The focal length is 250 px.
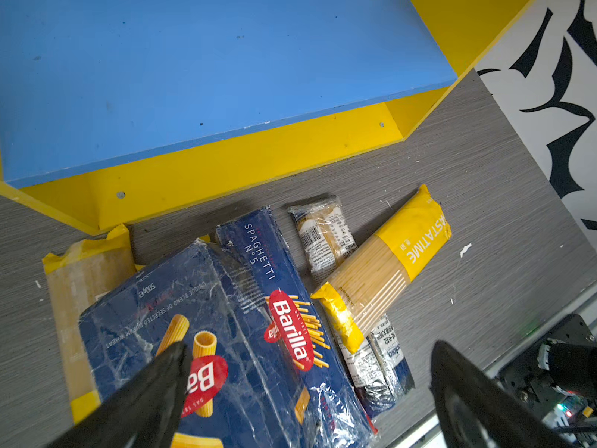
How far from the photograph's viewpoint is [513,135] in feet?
1.719

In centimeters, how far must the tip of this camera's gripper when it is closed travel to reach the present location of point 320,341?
20.4

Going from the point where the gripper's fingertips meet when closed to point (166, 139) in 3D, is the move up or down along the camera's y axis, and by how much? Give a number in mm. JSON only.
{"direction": "up", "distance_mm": 120}

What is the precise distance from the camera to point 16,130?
0.209m

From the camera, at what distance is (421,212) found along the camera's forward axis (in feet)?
1.290

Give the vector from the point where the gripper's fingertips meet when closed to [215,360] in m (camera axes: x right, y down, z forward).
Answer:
(-0.072, 0.060, 0.121)

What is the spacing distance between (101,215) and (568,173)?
86.8 cm

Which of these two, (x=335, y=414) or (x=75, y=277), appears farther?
(x=75, y=277)

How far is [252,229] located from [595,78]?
2.249 feet

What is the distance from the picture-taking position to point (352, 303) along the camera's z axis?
0.303m

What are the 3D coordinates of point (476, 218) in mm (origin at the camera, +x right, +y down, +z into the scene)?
(325, -10, 446)

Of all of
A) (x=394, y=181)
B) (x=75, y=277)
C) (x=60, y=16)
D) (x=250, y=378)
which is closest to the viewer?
(x=250, y=378)

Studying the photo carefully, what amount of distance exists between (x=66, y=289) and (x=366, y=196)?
0.408m

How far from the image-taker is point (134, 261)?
1.052 feet

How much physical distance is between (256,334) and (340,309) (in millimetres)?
116

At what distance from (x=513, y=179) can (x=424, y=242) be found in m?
0.293

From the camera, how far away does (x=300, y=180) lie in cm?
40.3

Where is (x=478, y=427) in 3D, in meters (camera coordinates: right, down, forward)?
(0.058, 0.060, 0.080)

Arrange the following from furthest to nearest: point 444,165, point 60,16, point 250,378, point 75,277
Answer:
1. point 444,165
2. point 75,277
3. point 60,16
4. point 250,378

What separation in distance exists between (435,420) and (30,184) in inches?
19.77

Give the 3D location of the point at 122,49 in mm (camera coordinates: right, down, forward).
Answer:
(-173, -161, 245)

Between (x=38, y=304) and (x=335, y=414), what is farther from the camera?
(x=38, y=304)

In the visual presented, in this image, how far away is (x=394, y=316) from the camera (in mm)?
370

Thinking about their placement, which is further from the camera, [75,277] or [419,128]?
[419,128]

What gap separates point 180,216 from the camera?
1.160ft

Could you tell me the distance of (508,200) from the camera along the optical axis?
0.470 m

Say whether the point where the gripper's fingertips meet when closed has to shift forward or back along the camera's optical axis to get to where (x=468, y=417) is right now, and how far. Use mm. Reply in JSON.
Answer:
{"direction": "back", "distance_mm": 18}
